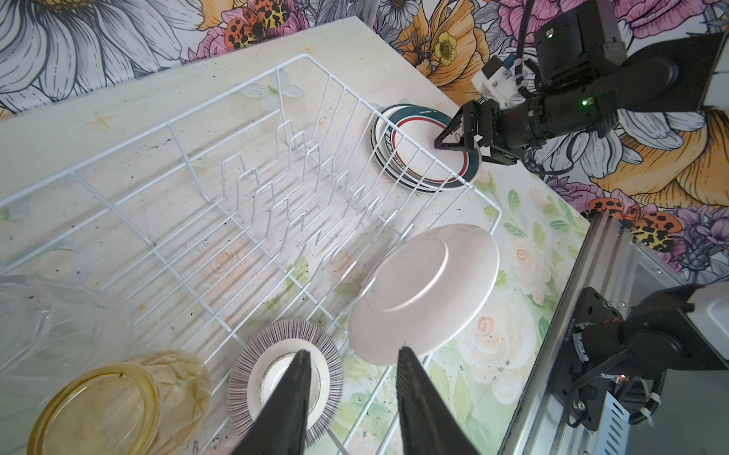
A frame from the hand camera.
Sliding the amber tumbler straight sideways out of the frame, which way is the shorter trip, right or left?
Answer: left
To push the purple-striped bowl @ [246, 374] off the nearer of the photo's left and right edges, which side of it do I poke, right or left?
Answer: right
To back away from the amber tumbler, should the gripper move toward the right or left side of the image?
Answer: right
